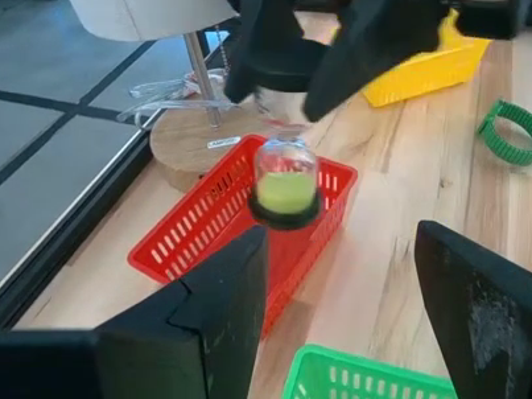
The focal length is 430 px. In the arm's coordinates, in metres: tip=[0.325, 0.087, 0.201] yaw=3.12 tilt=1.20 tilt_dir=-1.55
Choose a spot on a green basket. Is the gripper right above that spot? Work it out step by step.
Green basket: pixel (333, 374)
Spot straight below the gripper: below the image
Error right in the image ≈ -0.014 m
Error up in the image ≈ 0.035 m
Image right, in the arm's axes = (cos(yaw), sin(yaw)) = (cos(3.12), sin(3.12)) = (-1.000, 0.022)
Image up, in the arm's axes = (-sin(yaw), cos(yaw)) = (-0.022, -1.000)
Move = error right × image right + error up × image up = -0.014 × (-1.000, 0.022) + 0.035 × (-0.022, -1.000) = (0.013, -0.035) m
Goal = tip + move = (0.325, 0.087) + (0.013, -0.035) = (0.338, 0.052) m
Distance to move = √(0.013² + (-0.035)²) = 0.037 m
Lined up (within 0.02 m)? 0.037 ≥ 0.02, so no
